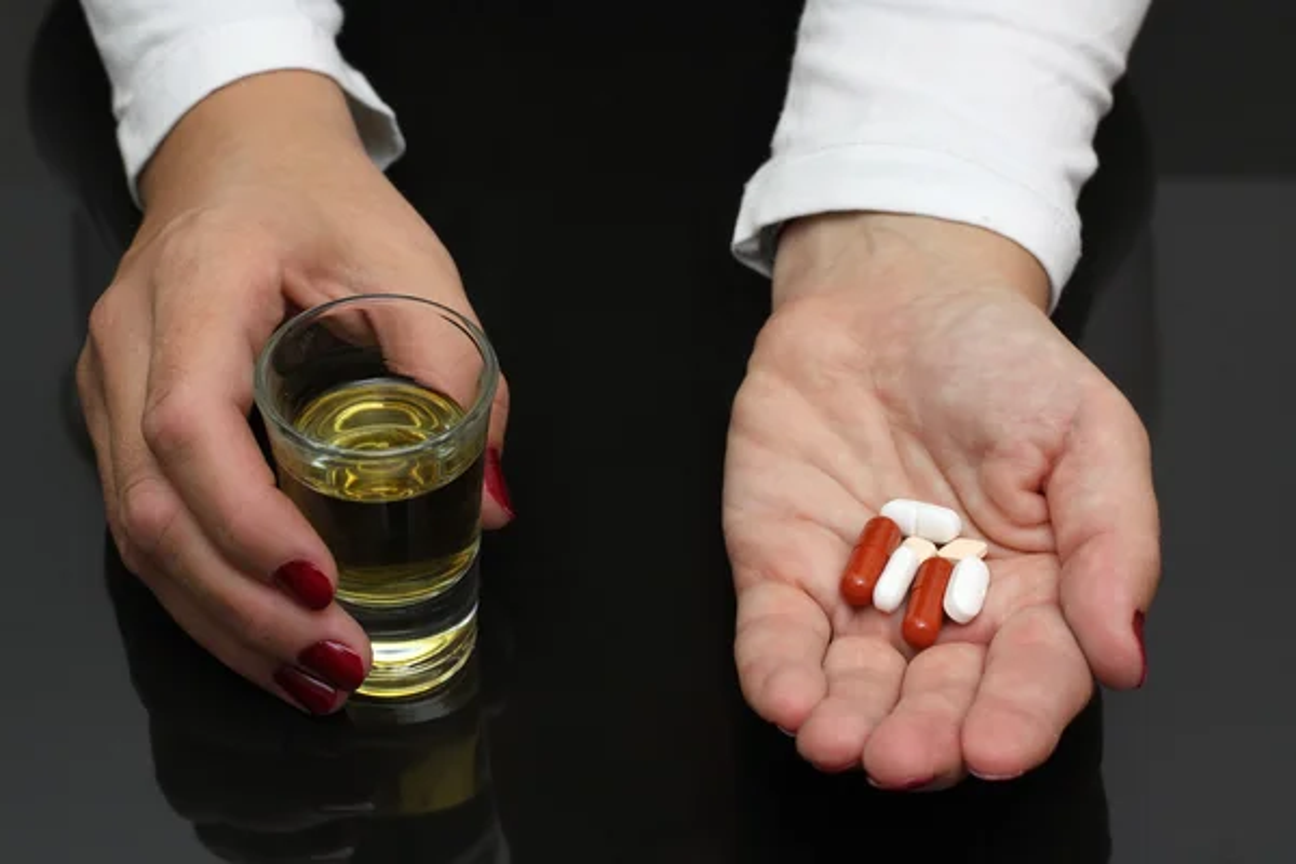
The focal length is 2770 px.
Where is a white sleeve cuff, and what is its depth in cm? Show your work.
Pixel: (901, 197)
Endpoints: (750, 189), (1078, 219)
Apparent size = √((1078 - 750)² + (219 - 189)²) = 329 px
Physical size ≈ 7.6 cm
Depth = focal length · physical size / apparent size = 2770 · 7.6 / 329 = 64.0 cm
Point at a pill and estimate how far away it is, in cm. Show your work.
Pixel: (927, 603)
Endpoints: (916, 649), (938, 556)
Apparent size = √((938 - 916)² + (649 - 556)²) = 96 px
Physical size ≈ 1.9 cm
Depth = focal length · physical size / apparent size = 2770 · 1.9 / 96 = 54.8 cm
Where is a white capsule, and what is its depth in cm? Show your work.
Pixel: (923, 519)
Endpoints: (882, 508), (962, 530)
Apparent size = √((962 - 882)² + (530 - 508)²) = 83 px
Physical size ≈ 1.7 cm
Depth = focal length · physical size / apparent size = 2770 · 1.7 / 83 = 56.7 cm
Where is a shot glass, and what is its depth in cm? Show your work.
Pixel: (389, 467)
Endpoints: (359, 299), (424, 692)
Apparent size = √((424 - 359)² + (692 - 299)²) = 398 px
Physical size ≈ 7.8 cm
Depth = focal length · physical size / apparent size = 2770 · 7.8 / 398 = 54.3 cm
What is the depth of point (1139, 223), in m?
0.68
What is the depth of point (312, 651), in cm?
53.6
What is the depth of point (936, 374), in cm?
58.4
